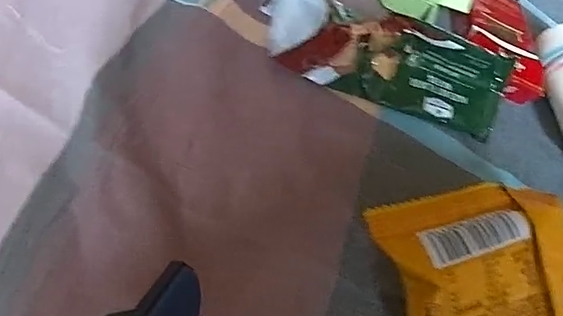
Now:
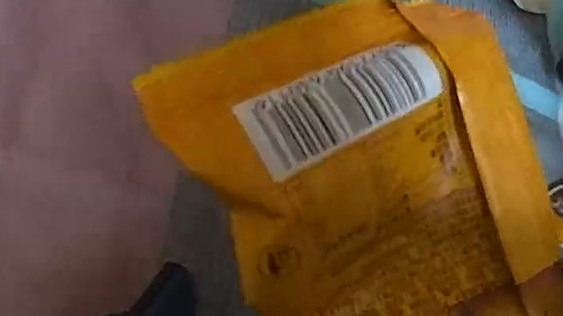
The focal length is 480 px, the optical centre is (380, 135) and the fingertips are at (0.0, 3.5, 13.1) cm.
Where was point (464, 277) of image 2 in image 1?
out of view
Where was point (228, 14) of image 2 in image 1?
[369, 150]
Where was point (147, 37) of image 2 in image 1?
[318, 159]
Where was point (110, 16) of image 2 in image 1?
[292, 141]
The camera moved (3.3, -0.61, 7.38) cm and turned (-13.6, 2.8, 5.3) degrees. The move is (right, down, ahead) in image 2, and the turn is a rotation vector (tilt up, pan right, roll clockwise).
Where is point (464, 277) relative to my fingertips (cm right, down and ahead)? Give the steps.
Match in image 1: out of view, so can't triangulate
Estimated depth ≈ 10.3 cm
Right of the camera ≈ 1.9 cm
Down from the camera ≈ 3.2 cm
From the fingertips = (right, down, depth) - fingertips = (1.9, 3.2, 10.3) - (0.0, 3.5, 13.1) = (1.9, -0.3, -2.8) cm
Between the fingers? maybe
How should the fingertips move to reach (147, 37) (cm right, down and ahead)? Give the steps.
Match in image 1: (318, 159)
Lens distortion: too large to triangulate
Estimated depth ≈ 13.4 cm
Right of the camera ≈ -7.2 cm
Down from the camera ≈ -3.0 cm
From the fingertips = (right, down, depth) - fingertips = (-7.2, -3.0, 13.4) - (0.0, 3.5, 13.1) = (-7.2, -6.5, 0.3) cm
Between the fingers? no
